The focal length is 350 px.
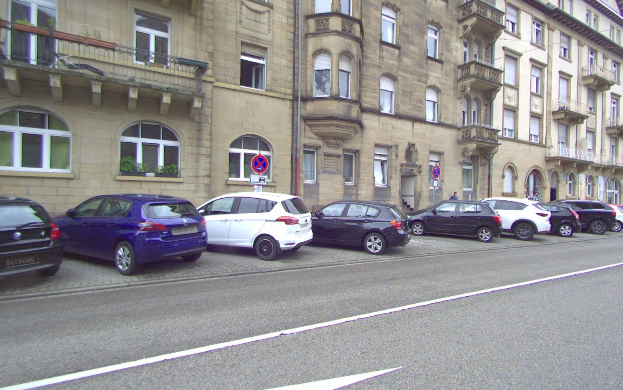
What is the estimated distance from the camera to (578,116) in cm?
2910

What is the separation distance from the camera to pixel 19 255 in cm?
541

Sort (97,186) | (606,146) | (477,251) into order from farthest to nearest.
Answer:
(606,146), (97,186), (477,251)

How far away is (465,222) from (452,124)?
9.59 metres

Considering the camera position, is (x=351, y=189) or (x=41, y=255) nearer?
(x=41, y=255)

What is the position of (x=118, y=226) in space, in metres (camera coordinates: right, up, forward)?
(-3.75, -0.58, 6.70)

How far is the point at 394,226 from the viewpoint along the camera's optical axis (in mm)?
9544

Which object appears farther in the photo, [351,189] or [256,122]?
[351,189]

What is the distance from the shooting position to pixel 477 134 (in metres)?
21.1

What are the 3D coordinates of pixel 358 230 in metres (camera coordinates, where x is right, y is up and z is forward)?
(1.33, -0.98, 9.83)

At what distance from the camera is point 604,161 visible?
32483mm

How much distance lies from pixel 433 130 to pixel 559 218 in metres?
7.67

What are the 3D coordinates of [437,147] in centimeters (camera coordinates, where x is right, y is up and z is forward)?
(748, 268, 2064)

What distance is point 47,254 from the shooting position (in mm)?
5735

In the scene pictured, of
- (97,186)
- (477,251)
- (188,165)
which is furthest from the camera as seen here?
(188,165)

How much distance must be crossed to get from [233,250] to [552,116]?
95.9 feet

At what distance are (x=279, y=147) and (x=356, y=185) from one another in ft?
15.0

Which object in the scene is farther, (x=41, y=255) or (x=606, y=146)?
(x=606, y=146)

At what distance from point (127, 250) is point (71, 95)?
23.6ft

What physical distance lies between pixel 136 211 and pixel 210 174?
7071mm

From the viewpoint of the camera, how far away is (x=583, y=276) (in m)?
7.07

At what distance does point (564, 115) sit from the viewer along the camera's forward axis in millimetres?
28976

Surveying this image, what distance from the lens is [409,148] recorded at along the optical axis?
19.8 meters
